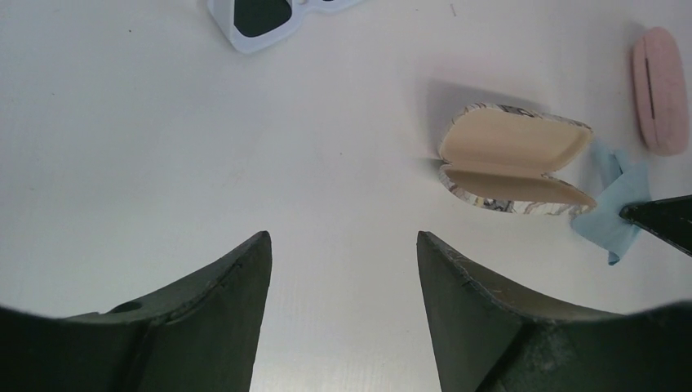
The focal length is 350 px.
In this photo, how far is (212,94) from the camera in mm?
247

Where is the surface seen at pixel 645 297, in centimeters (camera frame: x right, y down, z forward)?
(34.9, 11.6, 41.0)

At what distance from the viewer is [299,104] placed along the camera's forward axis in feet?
0.890

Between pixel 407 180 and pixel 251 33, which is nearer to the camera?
pixel 251 33

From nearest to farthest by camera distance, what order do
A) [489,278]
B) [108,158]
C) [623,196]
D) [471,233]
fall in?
[489,278] < [108,158] < [471,233] < [623,196]

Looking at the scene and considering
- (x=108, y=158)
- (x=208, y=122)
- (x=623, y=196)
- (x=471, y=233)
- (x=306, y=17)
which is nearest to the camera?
(x=108, y=158)

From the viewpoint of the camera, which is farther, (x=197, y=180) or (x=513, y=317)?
(x=197, y=180)

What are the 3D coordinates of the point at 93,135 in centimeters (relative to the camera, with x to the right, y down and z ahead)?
(-15.9, -3.9, 21.7)

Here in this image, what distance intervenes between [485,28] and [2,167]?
0.403 meters

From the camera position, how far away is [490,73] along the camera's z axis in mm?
352

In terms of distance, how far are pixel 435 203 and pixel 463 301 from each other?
0.225 meters

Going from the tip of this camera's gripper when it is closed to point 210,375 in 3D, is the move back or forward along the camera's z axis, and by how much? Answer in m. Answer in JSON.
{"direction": "back", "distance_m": 0.067}

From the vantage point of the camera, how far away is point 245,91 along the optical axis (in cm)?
25.6

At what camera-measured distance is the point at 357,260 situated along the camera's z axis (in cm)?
27.6

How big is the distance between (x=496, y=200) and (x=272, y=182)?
0.170 metres

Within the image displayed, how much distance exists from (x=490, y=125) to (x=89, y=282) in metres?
0.308

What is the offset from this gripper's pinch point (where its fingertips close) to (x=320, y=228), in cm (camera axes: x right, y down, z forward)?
(-2.0, 0.5, 11.8)

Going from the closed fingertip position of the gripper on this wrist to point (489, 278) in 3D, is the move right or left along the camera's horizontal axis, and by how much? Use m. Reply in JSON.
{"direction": "right", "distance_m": 0.040}

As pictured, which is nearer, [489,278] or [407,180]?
[489,278]

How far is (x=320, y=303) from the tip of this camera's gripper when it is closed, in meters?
0.129

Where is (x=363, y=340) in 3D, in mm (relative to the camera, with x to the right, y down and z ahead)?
(11, 109, 271)

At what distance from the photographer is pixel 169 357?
6.4cm

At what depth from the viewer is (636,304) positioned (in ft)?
1.322

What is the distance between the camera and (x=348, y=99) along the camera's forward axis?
28.8cm

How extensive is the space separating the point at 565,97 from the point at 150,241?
431mm

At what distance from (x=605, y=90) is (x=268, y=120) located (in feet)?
1.344

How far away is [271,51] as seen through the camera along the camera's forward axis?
10.51 inches
